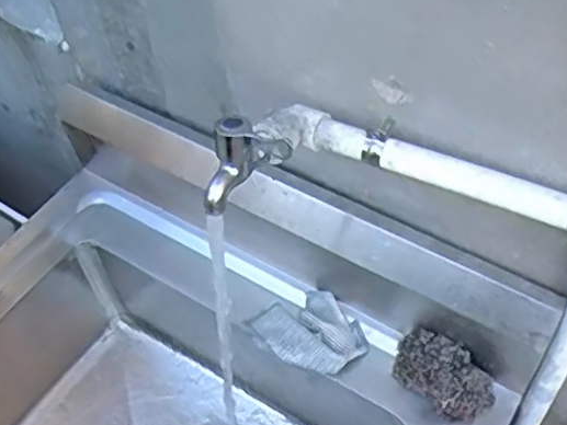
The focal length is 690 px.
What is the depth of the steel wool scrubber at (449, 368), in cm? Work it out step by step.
Edge pixels: (401, 339), (489, 407)
Physical size ≈ 10.8 cm
Size in the image = √((489 - 401)² + (407 - 339)²) = 111 px
Distance = focal length · physical size / size in the image = 690 · 10.8 / 111 = 67.1 cm
